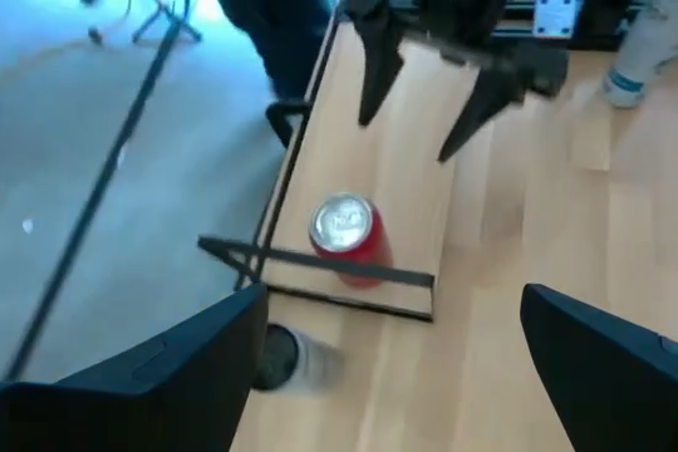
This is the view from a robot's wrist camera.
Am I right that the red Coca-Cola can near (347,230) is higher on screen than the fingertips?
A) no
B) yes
B
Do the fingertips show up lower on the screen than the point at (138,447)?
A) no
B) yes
A
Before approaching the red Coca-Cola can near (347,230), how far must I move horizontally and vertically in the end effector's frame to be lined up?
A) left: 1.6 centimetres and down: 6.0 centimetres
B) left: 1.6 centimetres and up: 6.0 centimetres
A
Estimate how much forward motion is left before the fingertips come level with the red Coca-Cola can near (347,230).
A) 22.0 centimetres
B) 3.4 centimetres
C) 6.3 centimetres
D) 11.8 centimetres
A
